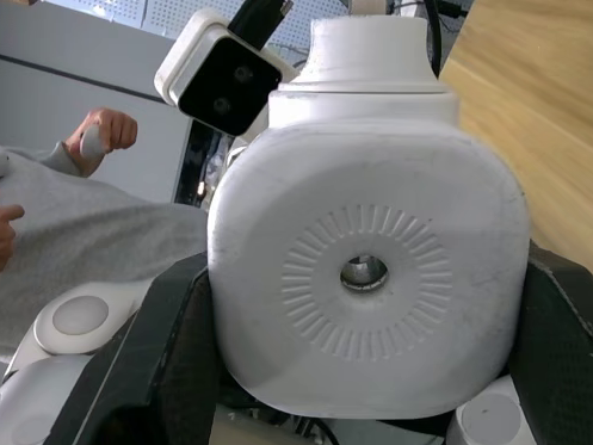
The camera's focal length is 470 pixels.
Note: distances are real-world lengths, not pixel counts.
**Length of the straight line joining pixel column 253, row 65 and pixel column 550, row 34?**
Somewhere around 39.8 cm.

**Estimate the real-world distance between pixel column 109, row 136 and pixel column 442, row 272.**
Close to 96.9 cm.

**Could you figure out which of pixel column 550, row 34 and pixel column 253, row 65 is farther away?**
Pixel column 550, row 34, by depth.

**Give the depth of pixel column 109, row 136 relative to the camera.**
It's roughly 94.2 cm from the lens.

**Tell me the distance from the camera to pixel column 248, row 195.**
About 7.6 cm.

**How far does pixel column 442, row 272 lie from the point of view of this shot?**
I'd estimate 7.8 cm.

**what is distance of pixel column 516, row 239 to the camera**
The camera is 7.5 cm from pixel column 516, row 239.

